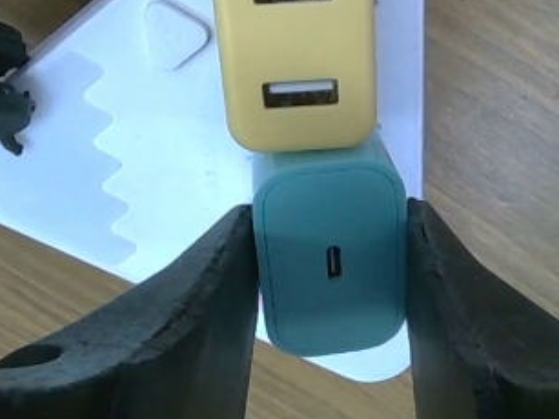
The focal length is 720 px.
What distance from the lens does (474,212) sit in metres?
0.212

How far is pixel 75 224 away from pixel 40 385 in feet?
0.424

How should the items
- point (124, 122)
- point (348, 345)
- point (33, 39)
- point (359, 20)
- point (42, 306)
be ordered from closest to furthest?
point (359, 20), point (348, 345), point (124, 122), point (33, 39), point (42, 306)

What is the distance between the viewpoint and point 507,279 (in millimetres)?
222

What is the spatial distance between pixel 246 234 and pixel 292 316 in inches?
0.74

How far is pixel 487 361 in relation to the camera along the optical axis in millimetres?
70

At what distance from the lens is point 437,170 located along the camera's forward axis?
0.681 feet

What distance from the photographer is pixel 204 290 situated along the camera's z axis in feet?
0.334

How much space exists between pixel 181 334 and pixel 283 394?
187 mm

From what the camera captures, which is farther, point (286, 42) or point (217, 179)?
point (217, 179)

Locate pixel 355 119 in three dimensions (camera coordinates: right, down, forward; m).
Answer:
(0.013, -0.015, 0.120)

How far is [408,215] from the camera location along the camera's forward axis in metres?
0.132

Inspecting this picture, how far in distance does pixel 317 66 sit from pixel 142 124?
6.7cm

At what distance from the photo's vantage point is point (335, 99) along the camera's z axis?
118 millimetres

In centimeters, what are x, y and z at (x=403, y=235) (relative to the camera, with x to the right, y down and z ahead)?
(2.2, 0.5, 13.0)

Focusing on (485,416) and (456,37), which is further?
(456,37)

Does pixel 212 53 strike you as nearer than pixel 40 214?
Yes

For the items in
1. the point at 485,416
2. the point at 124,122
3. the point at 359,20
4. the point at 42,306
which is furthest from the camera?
the point at 42,306

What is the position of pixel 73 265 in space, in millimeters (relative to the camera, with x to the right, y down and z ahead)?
(-69, 18, 256)

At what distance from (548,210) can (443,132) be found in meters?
0.040

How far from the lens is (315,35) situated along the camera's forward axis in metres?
0.112

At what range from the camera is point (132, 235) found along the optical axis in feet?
0.613
